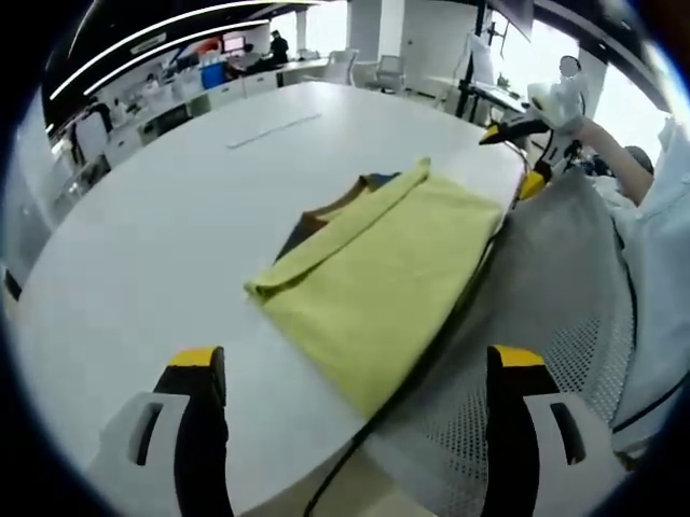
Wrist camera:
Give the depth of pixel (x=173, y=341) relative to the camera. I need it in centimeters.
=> Pixel (x=173, y=341) lies at roughly 18.3 centimeters from the camera.
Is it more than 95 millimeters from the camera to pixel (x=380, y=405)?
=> Yes
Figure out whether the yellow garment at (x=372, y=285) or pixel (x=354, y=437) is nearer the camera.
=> Pixel (x=354, y=437) and the yellow garment at (x=372, y=285) differ in depth, and the closer of them is pixel (x=354, y=437).
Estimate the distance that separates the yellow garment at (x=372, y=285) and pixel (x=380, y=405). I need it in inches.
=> The 3D distance between the yellow garment at (x=372, y=285) and pixel (x=380, y=405) comes to 4.8 inches.
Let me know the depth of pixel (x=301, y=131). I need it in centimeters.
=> Pixel (x=301, y=131) sits 51.1 centimeters from the camera.
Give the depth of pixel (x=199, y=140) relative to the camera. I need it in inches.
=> From the viewpoint of this photo, pixel (x=199, y=140) is 20.6 inches away.
